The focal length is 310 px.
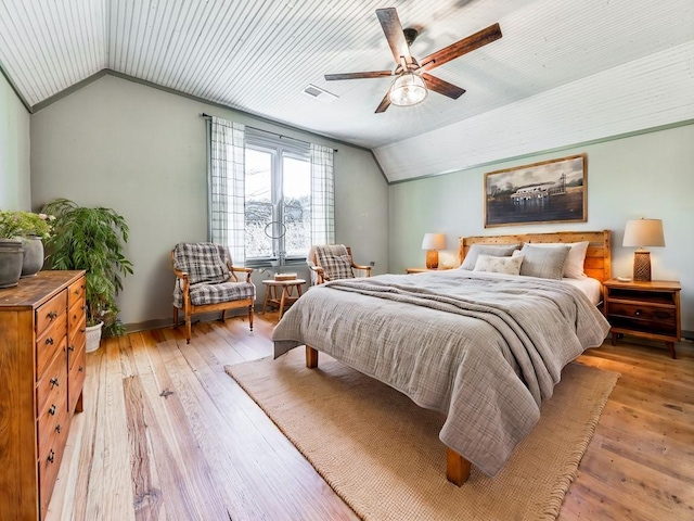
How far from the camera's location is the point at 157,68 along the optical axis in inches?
122

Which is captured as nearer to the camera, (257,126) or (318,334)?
(318,334)

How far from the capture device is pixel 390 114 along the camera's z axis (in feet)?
13.3

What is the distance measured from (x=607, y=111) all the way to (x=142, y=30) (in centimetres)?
442

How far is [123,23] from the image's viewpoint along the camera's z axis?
2.46 m

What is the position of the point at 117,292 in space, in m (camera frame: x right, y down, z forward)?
(-2.41, 0.34, 3.26)

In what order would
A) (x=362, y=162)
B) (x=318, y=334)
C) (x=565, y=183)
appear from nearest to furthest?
(x=318, y=334)
(x=565, y=183)
(x=362, y=162)

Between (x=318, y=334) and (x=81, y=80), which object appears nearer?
(x=318, y=334)

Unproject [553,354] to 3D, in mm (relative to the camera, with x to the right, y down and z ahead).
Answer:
(1132, 514, 1703)

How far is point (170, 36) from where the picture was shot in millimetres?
2600

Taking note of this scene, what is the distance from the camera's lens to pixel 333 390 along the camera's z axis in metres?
2.08

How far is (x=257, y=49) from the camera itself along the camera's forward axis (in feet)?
9.02

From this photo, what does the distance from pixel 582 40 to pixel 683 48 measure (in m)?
0.84

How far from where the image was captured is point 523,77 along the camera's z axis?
3.11m

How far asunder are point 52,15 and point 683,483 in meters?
4.21

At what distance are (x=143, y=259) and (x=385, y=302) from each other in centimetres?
290

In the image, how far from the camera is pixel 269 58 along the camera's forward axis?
113 inches

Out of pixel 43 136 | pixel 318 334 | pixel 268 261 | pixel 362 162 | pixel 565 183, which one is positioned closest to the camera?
pixel 318 334

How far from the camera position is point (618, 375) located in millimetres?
2285

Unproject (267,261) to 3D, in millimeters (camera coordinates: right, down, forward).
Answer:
(-1140, 8, 4445)

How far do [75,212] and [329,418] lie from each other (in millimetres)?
2908

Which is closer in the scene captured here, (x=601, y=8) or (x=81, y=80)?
(x=601, y=8)

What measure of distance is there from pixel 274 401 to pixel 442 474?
107 centimetres
